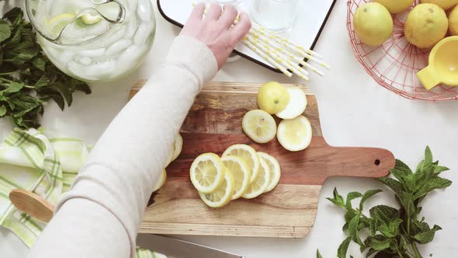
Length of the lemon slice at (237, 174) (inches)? Maybe 2 in.
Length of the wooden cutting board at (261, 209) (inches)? Maybe 14 in.
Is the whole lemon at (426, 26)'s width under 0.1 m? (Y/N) Y.
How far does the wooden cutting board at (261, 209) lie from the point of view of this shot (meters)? Close to 0.95 m.
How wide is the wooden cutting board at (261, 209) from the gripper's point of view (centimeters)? Looks like 22 cm.
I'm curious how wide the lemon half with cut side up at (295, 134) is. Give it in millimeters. The lemon half with cut side up at (295, 134): about 51 mm.
